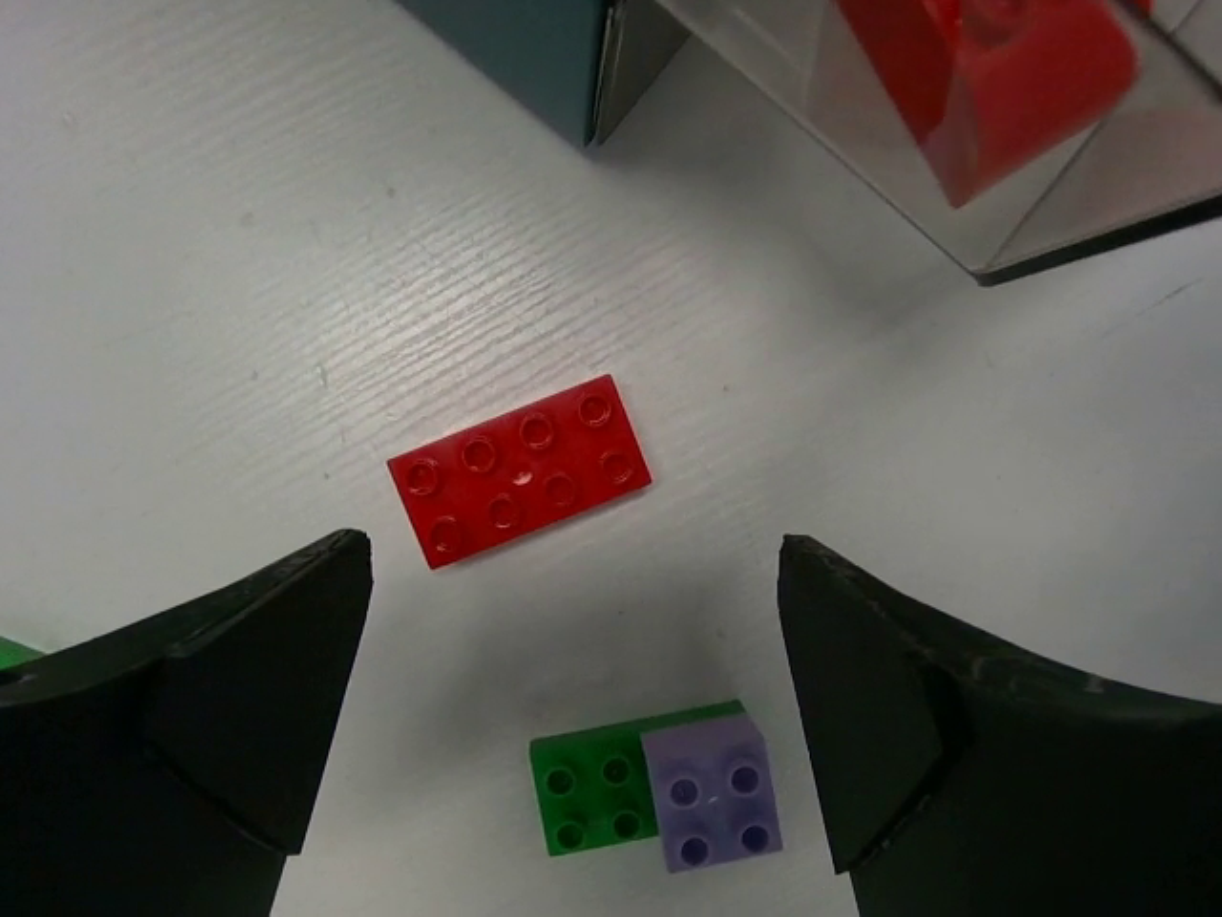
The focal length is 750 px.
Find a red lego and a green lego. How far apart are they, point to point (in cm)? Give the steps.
Red lego: at (558, 457), depth ≈ 19.8 cm
Green lego: at (592, 778), depth ≈ 21.1 cm
Gap in the image plane ≈ 9.1 cm
Depth gap = 21.1 - 19.8 = 1.3 cm
Total distance = √(gap in the image plane² + depth gap²) = √(9.1² + 1.3²) = 9.2 cm
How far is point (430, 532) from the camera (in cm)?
19.5
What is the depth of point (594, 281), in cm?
21.5
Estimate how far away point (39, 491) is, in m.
0.21
